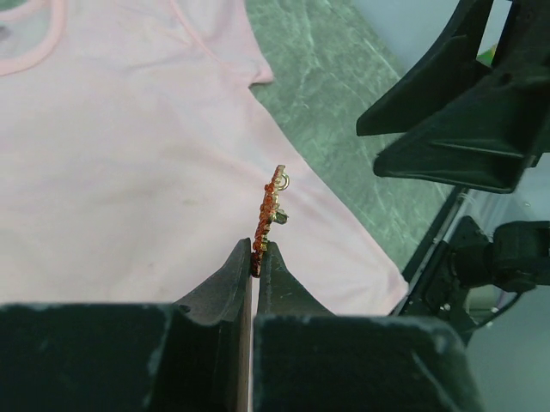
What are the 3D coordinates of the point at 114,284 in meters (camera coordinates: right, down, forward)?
(-0.157, 0.075, 0.329)

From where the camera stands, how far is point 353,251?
1.527 feet

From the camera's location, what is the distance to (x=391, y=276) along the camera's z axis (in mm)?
479

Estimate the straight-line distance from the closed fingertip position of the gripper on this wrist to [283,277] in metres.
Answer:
0.050

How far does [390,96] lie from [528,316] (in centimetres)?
58.9

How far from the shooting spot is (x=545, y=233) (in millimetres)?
420

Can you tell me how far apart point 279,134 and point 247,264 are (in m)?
0.365

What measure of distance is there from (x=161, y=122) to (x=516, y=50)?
34.2 centimetres

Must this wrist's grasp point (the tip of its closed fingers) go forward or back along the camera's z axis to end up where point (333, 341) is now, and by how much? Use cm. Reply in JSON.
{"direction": "back", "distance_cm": 11.7}

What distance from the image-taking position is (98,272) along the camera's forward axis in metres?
0.326

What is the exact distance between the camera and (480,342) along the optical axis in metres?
0.530

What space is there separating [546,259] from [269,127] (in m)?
0.383

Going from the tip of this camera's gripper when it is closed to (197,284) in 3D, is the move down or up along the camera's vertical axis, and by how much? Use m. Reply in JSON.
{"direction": "down", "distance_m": 0.065}

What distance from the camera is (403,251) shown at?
0.512 m

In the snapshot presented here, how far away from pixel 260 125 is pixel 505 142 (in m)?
0.310

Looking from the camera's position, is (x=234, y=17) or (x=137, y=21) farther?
(x=234, y=17)

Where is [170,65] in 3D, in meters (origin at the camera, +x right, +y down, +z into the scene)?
(-0.129, -0.179, 0.418)

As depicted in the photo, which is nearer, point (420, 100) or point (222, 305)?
point (222, 305)

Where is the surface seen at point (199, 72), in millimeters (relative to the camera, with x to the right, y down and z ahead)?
(-96, -175, 433)

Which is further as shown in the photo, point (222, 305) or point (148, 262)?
point (148, 262)

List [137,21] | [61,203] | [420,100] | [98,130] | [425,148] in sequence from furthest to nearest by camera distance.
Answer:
[137,21], [98,130], [61,203], [420,100], [425,148]

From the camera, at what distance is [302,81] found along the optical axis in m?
0.514

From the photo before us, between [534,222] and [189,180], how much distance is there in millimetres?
444

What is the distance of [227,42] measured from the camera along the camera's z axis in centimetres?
46.5

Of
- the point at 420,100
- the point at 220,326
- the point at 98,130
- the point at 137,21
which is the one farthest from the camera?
the point at 137,21

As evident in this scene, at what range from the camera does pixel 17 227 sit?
30.7cm

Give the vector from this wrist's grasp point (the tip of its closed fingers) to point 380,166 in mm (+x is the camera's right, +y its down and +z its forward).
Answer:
(71, -43, 56)
